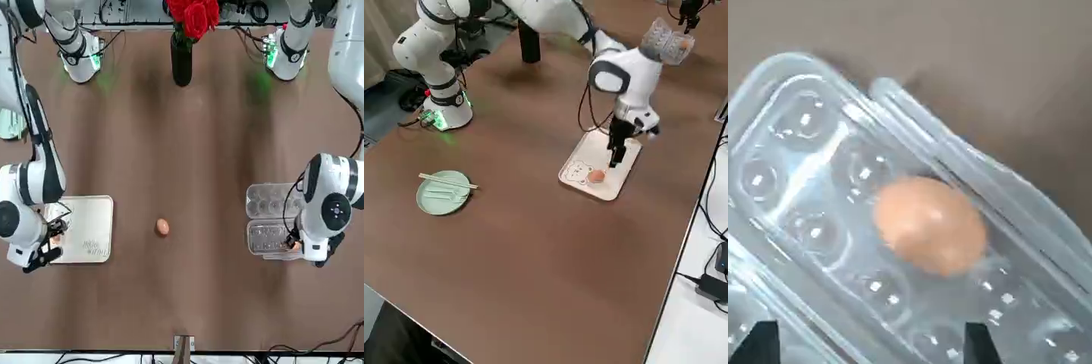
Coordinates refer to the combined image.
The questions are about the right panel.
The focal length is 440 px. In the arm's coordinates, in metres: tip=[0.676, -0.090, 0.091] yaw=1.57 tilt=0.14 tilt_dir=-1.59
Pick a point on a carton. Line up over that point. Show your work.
Carton: at (815, 257)
Going straight down, the gripper lands at: (907, 265)
Offset right in the image ≈ -0.053 m
Offset up in the image ≈ 0.003 m
Image right, in the arm's axes = (cos(yaw), sin(yaw)) = (cos(1.57), sin(1.57)) = (0.001, 1.000)
Image up, in the arm's axes = (-sin(yaw), cos(yaw)) = (-1.000, 0.001)
Move = offset right × image right + offset up × image up = -0.053 × (0.001, 1.000) + 0.003 × (-1.000, 0.001) = (-0.003, -0.053) m
New position = tip + move = (0.676, -0.090) + (-0.003, -0.053) = (0.673, -0.143) m
Distance to move = √((-0.003)² + (-0.053)²) = 0.053 m
Lined up before moving (within 0.02 m)? 0.053 ≥ 0.02, so no
